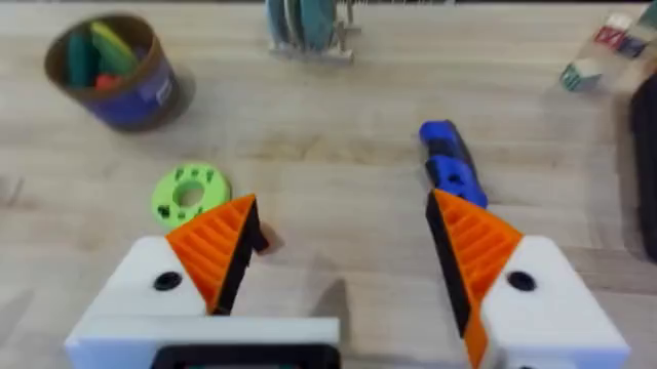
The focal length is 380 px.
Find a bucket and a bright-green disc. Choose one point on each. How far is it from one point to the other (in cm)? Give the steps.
Bucket: pixel (133, 106), depth ≈ 46.8 cm
Bright-green disc: pixel (195, 177), depth ≈ 45.4 cm
Offset across the image ≈ 12.2 cm
Depth offset = 46.8 - 45.4 = 1.4 cm
Total distance = √(offset across the image² + depth offset²) = √(12.2² + 1.4²) = 12.3 cm
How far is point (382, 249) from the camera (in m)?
0.421
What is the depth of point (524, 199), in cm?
44.1
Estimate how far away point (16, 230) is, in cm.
45.6
